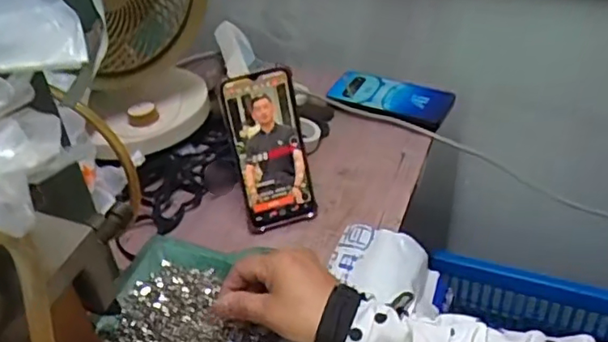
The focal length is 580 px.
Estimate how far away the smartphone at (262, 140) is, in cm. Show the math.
Edges: (252, 71), (289, 224)
True size across the view ≈ 16.8 cm
Size in pixels = sqrt((289 - 252)^2 + (224 - 71)^2) = 157 px
Depth = focal length * true size / size in pixels = 580 * 16.8 / 157 = 62.1 cm
